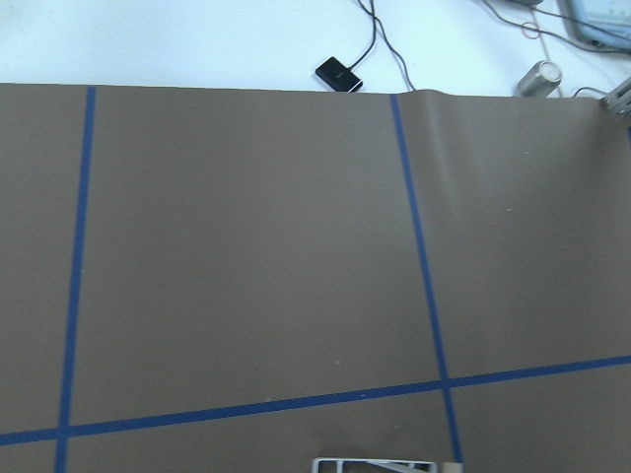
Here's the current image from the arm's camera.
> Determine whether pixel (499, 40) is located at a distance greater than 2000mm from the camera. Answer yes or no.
No.
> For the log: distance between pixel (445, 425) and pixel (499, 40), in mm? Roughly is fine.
Roughly 716mm.
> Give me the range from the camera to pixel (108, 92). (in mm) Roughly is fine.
Roughly 552mm.
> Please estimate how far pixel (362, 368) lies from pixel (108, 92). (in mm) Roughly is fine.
Roughly 443mm.
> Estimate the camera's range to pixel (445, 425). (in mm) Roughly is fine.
Roughly 513mm.
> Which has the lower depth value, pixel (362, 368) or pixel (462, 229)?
Pixel (362, 368).
